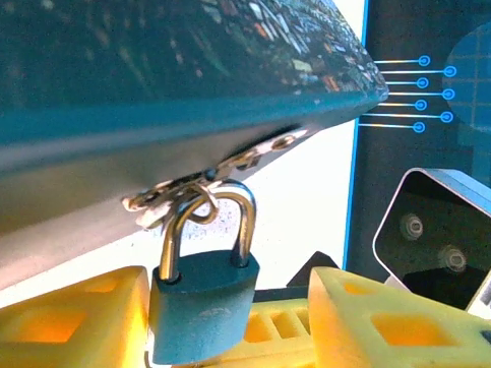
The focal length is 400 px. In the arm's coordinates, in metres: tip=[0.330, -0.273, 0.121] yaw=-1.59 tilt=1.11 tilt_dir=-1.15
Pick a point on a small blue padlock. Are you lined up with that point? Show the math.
Small blue padlock: at (203, 303)
Where the gripper would land if it went straight down: (228, 287)
Offset right in the picture ≈ -0.010 m
Offset up in the picture ≈ 0.000 m
Picture right, in the arm's axes = (cos(yaw), sin(yaw)) = (cos(-1.59), sin(-1.59)) = (-0.019, -1.000)
Picture up, in the arm's axes = (-sin(yaw), cos(yaw)) = (1.000, -0.019)
Move = offset right * picture right + offset up * picture up = -0.010 * (-0.019, -1.000) + 0.000 * (1.000, -0.019) = (0.000, 0.010) m
New position = tip + move = (0.330, -0.273) + (0.000, 0.010) = (0.330, -0.263) m
Length of the move = sqrt(0.000^2 + 0.010^2) = 0.010 m
Lined up (within 0.02 m)? 0.010 < 0.02, so yes
